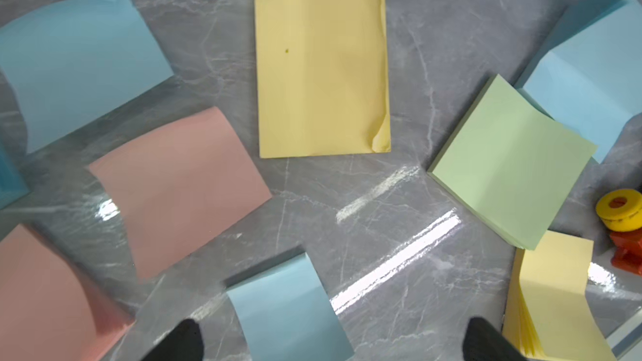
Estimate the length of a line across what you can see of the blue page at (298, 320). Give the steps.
Physical span: about 5.2 cm
Opposite edges: (248, 345), (331, 305)
Span in pixels = sqrt((331 - 248)^2 + (345 - 305)^2) = 92 px
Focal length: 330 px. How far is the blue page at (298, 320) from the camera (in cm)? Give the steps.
Depth = focal length * physical span / span in pixels = 330 * 5.2 / 92 = 18.7 cm
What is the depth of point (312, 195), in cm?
20.4
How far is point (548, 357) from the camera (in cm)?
18.8
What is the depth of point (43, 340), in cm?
16.8
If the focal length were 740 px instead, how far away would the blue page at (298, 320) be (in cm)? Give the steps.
Depth = focal length * physical span / span in pixels = 740 * 5.2 / 92 = 41.8 cm
